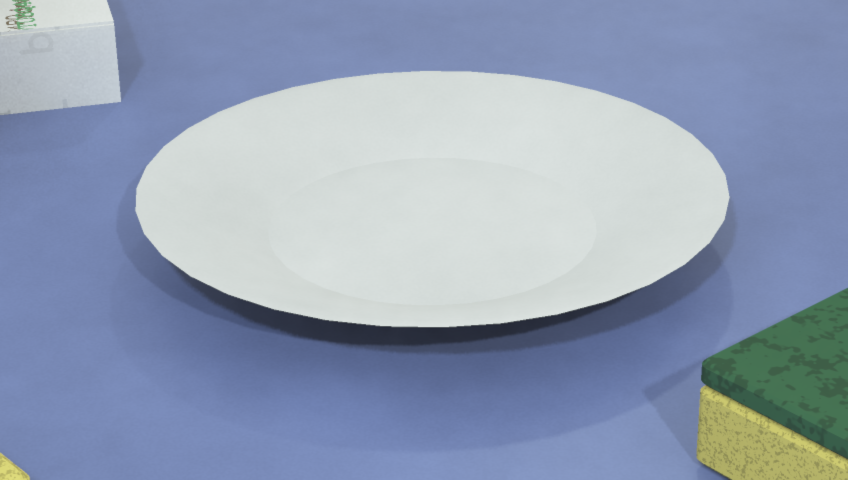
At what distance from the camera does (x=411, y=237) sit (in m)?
0.53

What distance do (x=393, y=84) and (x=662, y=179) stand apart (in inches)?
3.93

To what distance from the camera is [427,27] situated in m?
0.69

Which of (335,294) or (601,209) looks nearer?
(335,294)

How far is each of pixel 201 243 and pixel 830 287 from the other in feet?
0.55

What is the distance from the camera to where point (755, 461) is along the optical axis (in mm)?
421

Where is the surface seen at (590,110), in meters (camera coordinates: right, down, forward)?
(0.050, -0.039, 0.580)

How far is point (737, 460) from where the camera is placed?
425mm

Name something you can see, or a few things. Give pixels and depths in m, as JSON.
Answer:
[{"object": "plate", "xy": [432, 199], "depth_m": 0.553}]

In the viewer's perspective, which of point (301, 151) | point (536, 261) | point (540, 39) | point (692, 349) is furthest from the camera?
point (540, 39)

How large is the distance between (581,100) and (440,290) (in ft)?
0.35

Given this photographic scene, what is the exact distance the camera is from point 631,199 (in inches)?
21.24

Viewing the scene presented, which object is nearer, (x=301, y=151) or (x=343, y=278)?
(x=343, y=278)

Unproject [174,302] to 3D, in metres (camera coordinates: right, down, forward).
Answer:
(-0.066, 0.017, 0.509)

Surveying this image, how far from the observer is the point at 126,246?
538mm

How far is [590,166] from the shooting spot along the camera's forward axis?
0.56m

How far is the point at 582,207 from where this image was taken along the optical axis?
1.795 ft

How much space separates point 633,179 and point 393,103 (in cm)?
8.6
